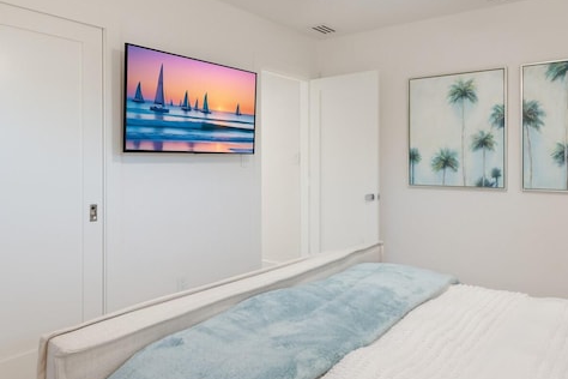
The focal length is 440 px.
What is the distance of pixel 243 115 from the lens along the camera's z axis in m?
3.40

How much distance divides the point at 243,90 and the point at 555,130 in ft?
7.66

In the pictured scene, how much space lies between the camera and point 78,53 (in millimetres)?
2530

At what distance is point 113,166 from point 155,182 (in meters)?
0.31

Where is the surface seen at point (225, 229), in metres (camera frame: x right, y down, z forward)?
(-0.45, 0.31, 3.43)

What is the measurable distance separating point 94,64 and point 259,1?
4.42 feet

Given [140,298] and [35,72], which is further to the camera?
[140,298]

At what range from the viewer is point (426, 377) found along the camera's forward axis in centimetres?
125

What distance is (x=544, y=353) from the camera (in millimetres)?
1388

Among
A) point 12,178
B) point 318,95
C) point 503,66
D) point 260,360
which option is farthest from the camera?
point 318,95

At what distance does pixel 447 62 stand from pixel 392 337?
276cm

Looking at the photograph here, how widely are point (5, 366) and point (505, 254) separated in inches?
131

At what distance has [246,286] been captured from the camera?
175cm

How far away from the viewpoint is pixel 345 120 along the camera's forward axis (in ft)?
12.9

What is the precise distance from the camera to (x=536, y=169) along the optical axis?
3.16 metres

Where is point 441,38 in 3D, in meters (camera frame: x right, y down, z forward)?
(1.33, -1.27, 3.57)

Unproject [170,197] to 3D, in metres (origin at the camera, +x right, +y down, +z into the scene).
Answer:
(-0.77, 0.05, 3.04)

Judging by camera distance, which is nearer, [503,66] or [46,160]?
[46,160]

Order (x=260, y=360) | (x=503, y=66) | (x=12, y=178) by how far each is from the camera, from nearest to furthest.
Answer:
1. (x=260, y=360)
2. (x=12, y=178)
3. (x=503, y=66)

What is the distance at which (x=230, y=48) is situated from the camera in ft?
11.2

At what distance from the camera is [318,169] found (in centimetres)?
417

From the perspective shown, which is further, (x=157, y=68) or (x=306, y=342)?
(x=157, y=68)

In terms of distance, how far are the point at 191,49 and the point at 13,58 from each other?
1.15m
